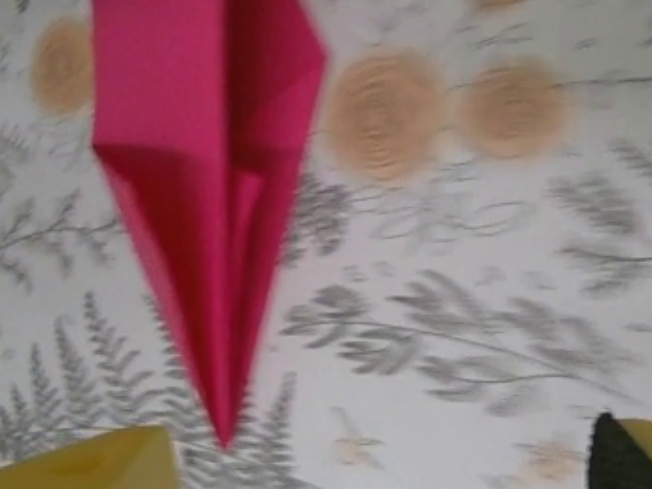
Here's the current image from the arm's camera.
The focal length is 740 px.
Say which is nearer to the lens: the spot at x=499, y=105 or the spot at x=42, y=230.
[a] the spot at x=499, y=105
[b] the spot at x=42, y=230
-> [a]
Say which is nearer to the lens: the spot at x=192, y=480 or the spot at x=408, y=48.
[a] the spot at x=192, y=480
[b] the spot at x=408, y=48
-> [b]
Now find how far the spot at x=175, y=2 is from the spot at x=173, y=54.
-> 1.6cm
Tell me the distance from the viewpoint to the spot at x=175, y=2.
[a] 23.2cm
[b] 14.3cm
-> [a]
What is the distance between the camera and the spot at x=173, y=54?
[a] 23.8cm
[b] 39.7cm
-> [a]
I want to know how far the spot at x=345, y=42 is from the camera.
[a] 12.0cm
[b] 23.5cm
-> [b]
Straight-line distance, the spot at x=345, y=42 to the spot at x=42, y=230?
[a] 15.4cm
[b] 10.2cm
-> [a]
